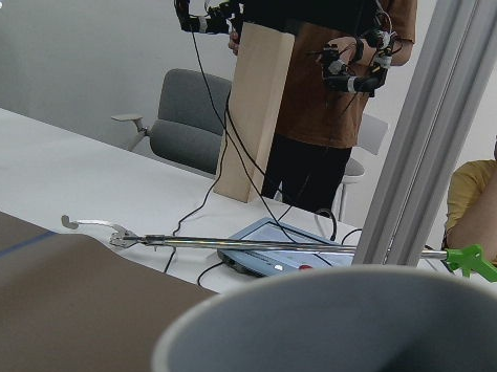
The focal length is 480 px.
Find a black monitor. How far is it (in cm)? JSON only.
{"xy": [348, 16], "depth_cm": 98.3}
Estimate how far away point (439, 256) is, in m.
0.97
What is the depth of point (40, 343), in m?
0.42
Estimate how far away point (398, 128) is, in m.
0.43
